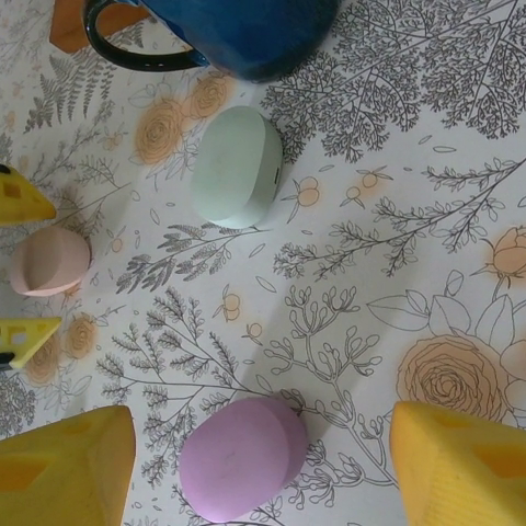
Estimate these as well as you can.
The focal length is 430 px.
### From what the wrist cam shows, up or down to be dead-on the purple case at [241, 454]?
down

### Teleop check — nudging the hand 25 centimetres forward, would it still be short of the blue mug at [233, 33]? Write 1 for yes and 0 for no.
0

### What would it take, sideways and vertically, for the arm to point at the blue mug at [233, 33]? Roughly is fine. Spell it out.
one centimetre to the left, eight centimetres up

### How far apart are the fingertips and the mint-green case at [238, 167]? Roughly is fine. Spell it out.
fourteen centimetres

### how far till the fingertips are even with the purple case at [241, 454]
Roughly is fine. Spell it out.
five centimetres

